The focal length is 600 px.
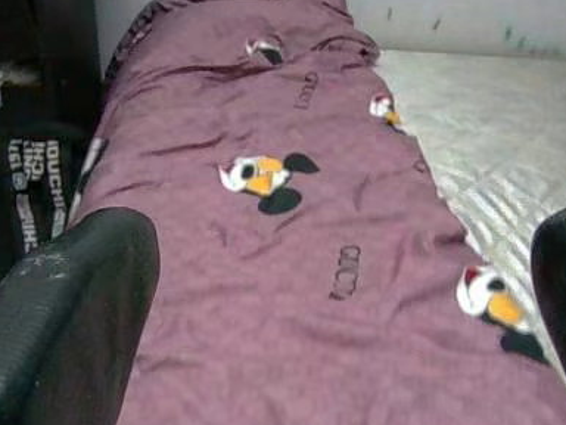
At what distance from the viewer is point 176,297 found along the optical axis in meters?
0.568

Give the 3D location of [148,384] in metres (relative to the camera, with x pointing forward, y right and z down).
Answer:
(0.474, -0.105, 0.134)

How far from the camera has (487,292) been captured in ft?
1.932

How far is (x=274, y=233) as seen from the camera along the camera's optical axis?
2.214ft

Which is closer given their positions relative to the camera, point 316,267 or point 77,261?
point 77,261

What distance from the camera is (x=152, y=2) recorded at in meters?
1.282

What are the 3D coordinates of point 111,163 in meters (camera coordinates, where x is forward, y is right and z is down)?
(0.807, -0.227, -0.066)

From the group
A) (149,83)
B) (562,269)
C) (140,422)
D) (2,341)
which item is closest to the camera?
(2,341)

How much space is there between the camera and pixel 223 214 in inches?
27.79

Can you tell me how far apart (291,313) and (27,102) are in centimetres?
74.9

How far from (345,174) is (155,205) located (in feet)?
0.815

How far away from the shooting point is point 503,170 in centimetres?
88.1

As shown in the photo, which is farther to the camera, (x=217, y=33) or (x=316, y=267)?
(x=217, y=33)

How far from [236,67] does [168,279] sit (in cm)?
56.2

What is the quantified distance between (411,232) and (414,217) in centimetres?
3.1

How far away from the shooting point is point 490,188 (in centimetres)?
83.2

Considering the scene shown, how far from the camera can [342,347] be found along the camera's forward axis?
52.0cm

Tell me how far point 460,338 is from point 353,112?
1.699ft

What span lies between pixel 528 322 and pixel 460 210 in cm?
22.6

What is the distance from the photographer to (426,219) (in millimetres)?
698

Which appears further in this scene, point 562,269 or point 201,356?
point 201,356

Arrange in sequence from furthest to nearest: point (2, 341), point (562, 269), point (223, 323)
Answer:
1. point (223, 323)
2. point (562, 269)
3. point (2, 341)

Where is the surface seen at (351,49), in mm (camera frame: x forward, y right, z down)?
(1200, 138, -327)
